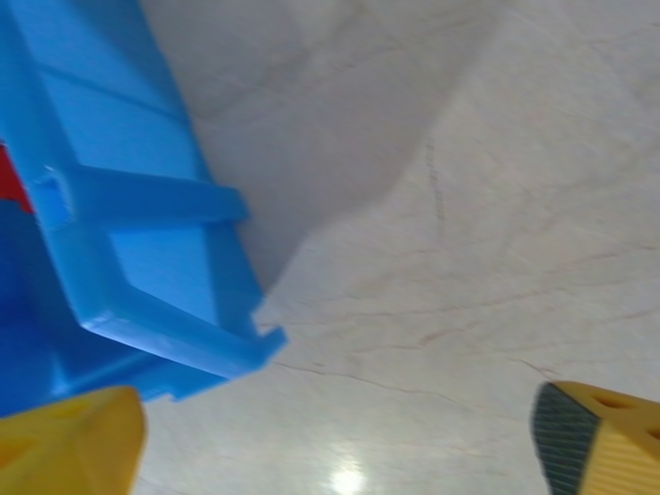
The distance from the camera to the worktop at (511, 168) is nineteen centimetres.
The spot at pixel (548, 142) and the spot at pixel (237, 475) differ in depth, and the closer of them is the spot at pixel (548, 142).
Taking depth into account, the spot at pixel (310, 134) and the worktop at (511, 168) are nine centimetres apart.
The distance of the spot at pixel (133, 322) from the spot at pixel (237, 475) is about fifteen centimetres.
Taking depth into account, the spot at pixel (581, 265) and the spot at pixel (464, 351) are six centimetres apart.
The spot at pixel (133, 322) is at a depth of twelve centimetres.
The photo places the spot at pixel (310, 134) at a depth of twenty-one centimetres.
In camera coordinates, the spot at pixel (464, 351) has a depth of twenty centimetres.
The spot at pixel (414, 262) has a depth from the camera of twenty centimetres.
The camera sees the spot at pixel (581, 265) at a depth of nineteen centimetres.
